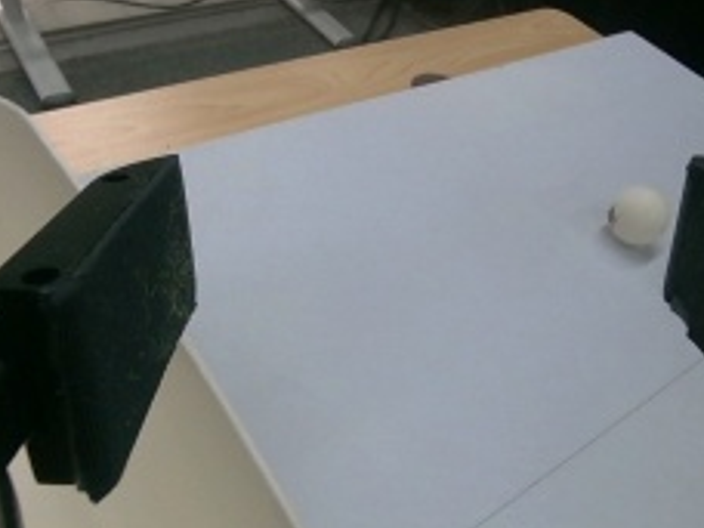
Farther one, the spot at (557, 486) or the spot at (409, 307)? The spot at (409, 307) is the more distant one.
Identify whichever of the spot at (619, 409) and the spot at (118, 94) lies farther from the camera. The spot at (118, 94) is the farther one.
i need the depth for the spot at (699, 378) Maybe 14.8 in.
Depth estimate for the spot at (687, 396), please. Estimated at 14.3 in.
